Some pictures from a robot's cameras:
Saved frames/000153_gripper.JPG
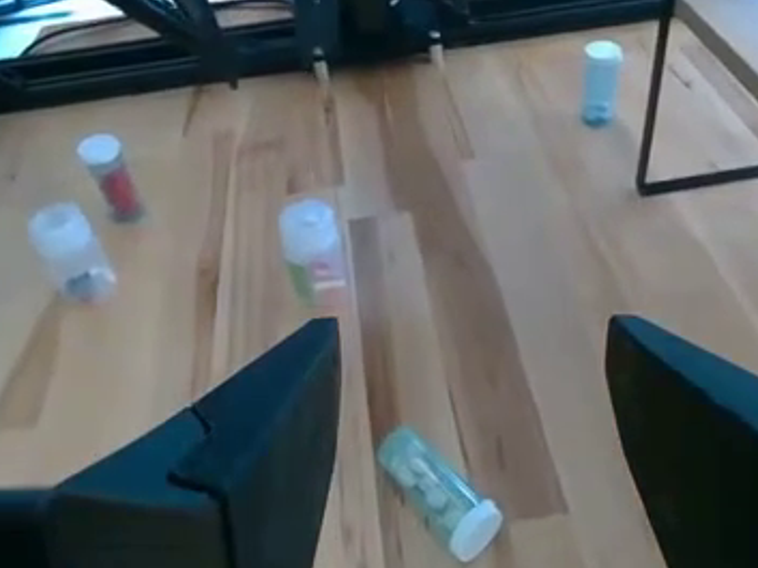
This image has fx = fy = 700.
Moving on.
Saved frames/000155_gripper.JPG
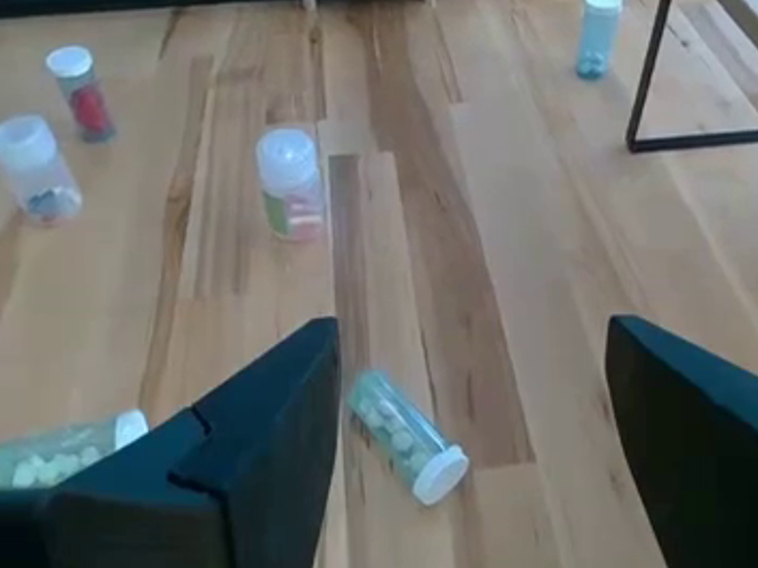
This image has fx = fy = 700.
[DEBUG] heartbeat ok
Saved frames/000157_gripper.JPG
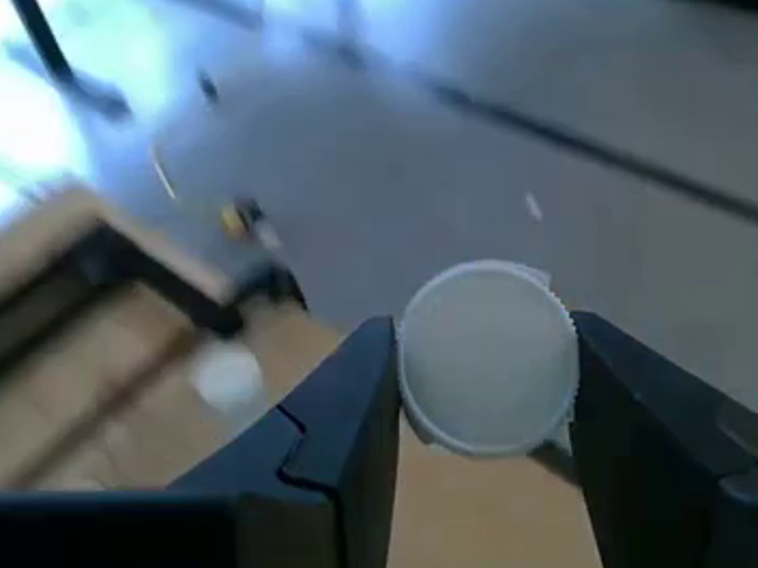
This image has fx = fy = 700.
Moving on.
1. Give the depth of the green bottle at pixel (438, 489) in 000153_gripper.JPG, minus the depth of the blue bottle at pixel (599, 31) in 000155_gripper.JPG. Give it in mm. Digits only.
-187
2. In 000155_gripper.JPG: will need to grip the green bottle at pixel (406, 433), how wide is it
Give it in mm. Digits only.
24
